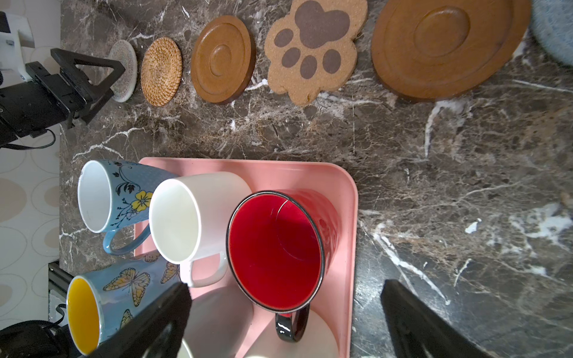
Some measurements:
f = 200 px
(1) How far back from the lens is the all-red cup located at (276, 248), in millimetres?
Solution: 229 mm
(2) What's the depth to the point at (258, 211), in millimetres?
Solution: 198 mm
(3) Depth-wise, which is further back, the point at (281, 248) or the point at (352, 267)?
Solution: the point at (281, 248)
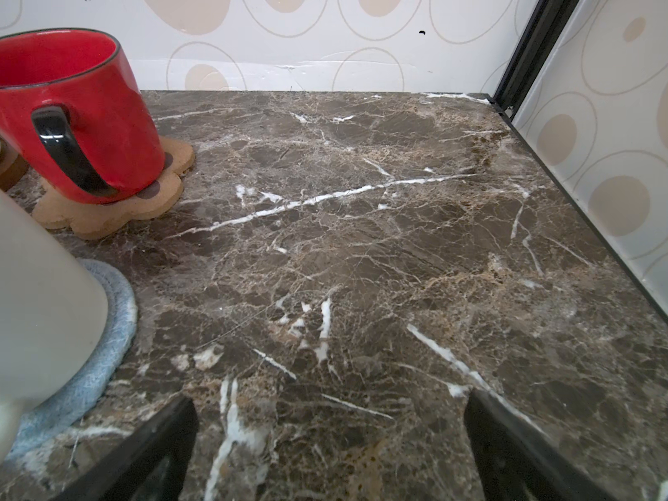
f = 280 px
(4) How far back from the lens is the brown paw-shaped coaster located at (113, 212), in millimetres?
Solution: 215 mm
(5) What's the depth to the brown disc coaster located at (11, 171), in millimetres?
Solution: 234 mm
